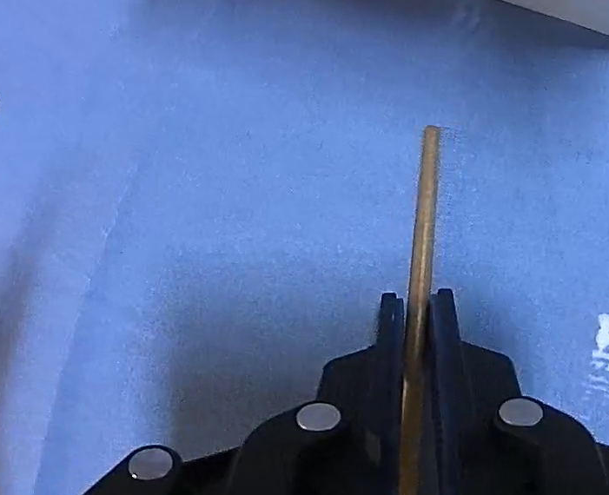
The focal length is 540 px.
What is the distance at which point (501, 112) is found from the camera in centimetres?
13.3

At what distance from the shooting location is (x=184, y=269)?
148 mm

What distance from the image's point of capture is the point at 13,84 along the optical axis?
18.2 cm

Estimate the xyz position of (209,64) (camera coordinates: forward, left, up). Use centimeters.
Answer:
(15.9, 3.1, 5.6)

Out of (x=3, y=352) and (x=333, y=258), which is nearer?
(x=333, y=258)

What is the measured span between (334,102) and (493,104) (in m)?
0.044

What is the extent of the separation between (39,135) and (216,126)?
73mm

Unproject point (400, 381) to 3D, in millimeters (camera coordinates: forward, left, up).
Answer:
(96, -17, -25)

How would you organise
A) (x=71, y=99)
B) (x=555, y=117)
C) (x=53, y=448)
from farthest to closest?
(x=71, y=99), (x=53, y=448), (x=555, y=117)

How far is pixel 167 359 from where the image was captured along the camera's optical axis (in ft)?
0.476

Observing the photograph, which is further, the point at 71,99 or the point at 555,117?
the point at 71,99

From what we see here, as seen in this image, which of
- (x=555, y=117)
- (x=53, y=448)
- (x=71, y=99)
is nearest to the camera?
(x=555, y=117)

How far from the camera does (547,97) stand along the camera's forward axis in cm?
13.1

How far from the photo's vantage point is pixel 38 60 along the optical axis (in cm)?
18.1

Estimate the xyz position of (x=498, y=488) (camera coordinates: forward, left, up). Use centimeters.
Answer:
(7.0, -2.7, -3.6)

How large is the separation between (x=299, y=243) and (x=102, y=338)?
2.63 inches

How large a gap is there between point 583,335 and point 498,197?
0.138 feet

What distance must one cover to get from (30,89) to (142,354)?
0.109 metres

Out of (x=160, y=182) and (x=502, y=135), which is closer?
(x=502, y=135)

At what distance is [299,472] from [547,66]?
0.402 feet

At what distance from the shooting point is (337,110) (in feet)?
0.476

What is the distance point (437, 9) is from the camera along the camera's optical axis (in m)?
0.143

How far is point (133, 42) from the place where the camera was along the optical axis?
0.554 ft
